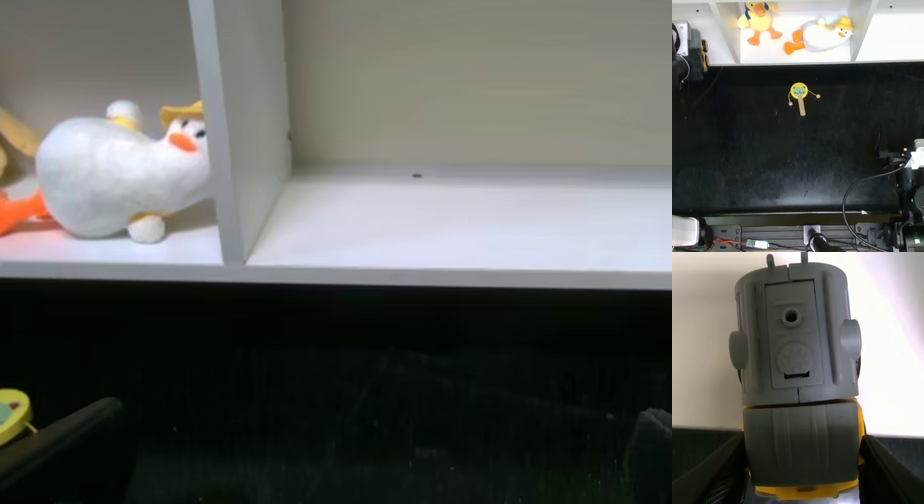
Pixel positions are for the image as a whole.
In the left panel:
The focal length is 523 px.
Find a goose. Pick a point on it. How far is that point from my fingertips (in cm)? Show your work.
Where the fingertips would meet: at (382, 412), depth ≈ 9.9 cm
Goose: at (114, 176), depth ≈ 31.7 cm
Forward = object depth - fingertip depth = 31.7 - 9.9 = 21.8 cm
Right of the fingertips ≈ -16.3 cm
Down from the fingertips ≈ -7.7 cm
Straight-line distance = √(forward² + right² + down²) = √(21.8² + (-16.3)² + (-7.7)²) = 28.3 cm
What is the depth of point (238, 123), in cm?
30.5
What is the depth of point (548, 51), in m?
0.429
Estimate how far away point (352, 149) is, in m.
0.470
